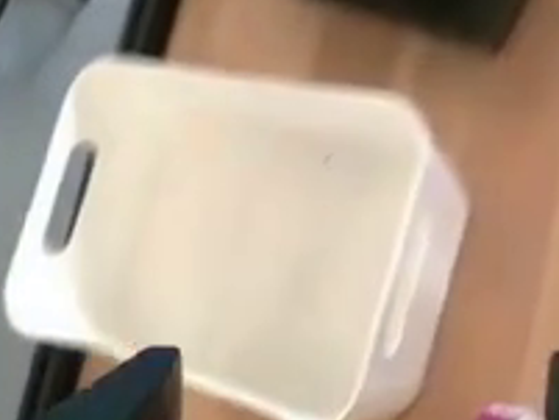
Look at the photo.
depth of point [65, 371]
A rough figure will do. 50 cm, roughly.
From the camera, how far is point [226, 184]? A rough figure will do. About 48 cm from the camera.
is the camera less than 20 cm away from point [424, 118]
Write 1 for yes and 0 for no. 0
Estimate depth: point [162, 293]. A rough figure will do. It's 48 cm away.
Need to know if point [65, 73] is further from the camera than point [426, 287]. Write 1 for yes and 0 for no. 1
